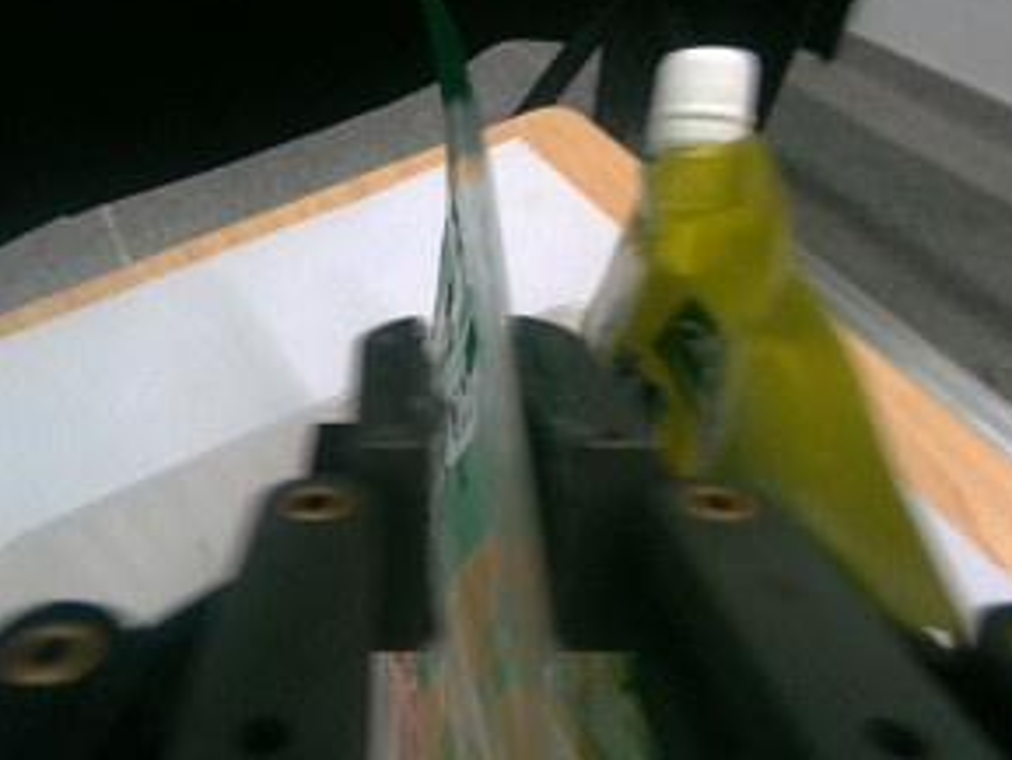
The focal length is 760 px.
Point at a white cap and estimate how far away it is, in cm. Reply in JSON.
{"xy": [705, 106], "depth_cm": 16.3}
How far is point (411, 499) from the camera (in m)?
0.084
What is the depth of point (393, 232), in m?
0.444
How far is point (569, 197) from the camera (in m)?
0.450
